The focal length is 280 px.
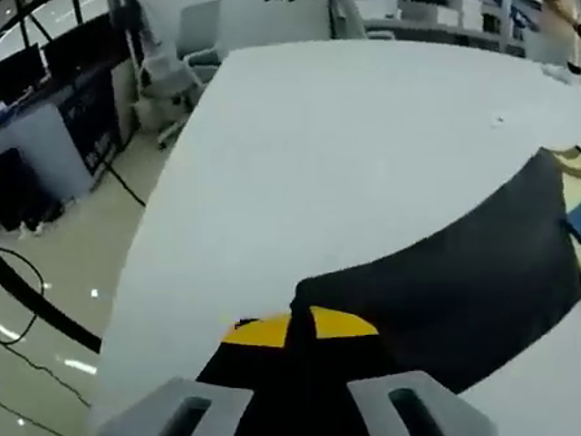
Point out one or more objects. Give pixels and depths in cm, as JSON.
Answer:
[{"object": "dark sleeve", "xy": [450, 280], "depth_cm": 15.9}]

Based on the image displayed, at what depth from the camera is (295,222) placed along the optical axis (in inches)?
8.67

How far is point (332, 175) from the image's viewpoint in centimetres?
25.6

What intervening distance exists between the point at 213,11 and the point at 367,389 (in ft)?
6.363

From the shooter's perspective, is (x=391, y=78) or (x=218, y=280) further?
(x=391, y=78)

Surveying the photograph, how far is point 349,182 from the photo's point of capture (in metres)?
0.248

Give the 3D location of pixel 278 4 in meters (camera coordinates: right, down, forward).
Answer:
(-0.100, -1.770, 1.795)

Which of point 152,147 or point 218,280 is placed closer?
point 218,280

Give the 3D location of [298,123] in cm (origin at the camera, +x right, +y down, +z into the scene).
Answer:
(1.1, -11.9, 33.5)

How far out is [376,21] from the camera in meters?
1.458

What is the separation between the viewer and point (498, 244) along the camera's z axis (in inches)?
6.82

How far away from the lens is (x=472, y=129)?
0.302 meters

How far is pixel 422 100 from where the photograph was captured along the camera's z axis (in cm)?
36.7

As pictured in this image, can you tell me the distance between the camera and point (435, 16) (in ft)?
5.017

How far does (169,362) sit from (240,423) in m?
0.125

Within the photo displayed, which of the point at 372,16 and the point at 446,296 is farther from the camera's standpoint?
the point at 372,16

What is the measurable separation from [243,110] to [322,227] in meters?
0.252

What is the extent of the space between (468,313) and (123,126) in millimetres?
2312
